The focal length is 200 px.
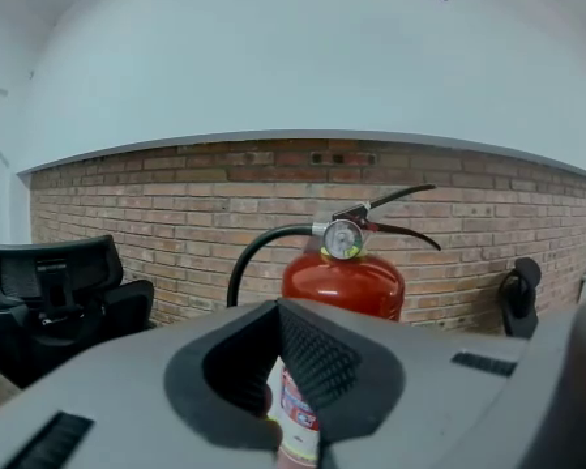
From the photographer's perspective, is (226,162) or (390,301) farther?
(226,162)

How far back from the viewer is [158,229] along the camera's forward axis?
74.1cm

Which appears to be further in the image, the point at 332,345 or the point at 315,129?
the point at 315,129

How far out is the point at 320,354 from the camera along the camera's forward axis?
82 mm

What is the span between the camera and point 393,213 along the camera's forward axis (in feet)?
2.20

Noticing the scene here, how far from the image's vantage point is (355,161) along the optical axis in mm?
650

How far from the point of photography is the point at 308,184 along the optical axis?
674 mm

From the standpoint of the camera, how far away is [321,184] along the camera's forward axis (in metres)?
0.67

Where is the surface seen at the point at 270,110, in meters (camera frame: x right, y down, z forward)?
(-0.061, -0.363, 0.503)

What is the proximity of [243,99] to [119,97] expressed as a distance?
58.8 cm

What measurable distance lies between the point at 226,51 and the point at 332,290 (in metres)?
0.77

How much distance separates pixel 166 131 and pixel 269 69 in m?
0.40

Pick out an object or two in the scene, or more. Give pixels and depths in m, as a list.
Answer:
- extinguisher [345, 282]: 0.171 m
- brick wall [161, 208]: 0.726 m

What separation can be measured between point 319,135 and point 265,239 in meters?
0.46

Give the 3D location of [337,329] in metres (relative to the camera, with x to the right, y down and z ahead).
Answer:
(0.019, 0.041, 0.082)

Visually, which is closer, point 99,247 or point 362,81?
point 99,247

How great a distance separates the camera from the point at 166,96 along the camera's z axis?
19.91 inches

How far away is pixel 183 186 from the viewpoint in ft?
2.31
